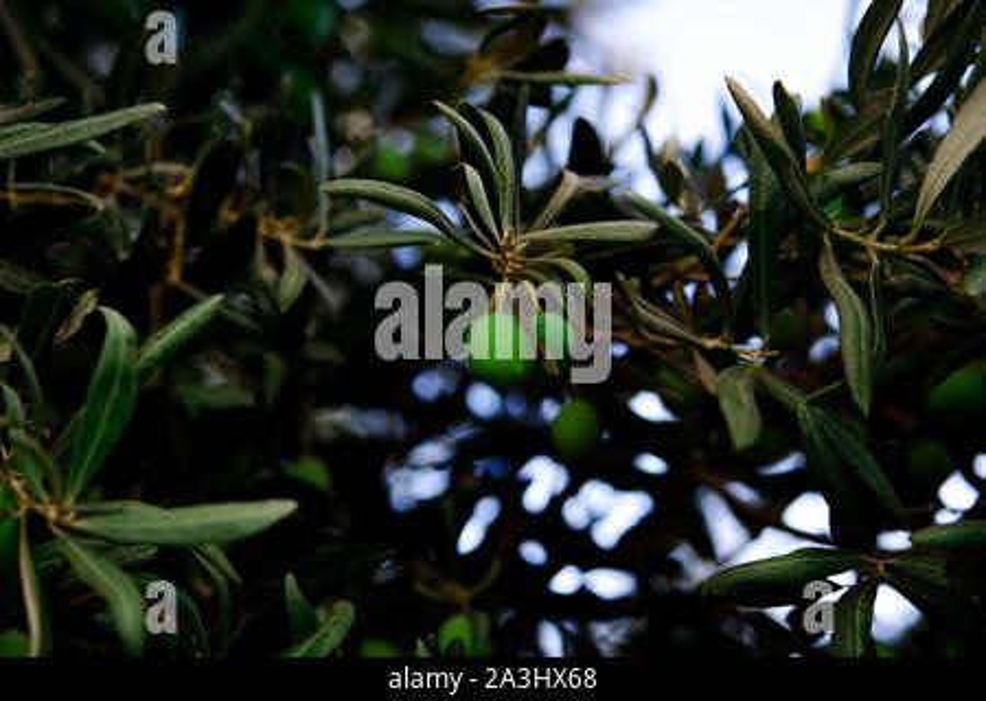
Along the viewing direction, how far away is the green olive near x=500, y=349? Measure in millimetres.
505 millimetres
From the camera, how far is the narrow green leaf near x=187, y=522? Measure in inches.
16.9 inches
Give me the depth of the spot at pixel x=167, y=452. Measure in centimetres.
64.8 centimetres
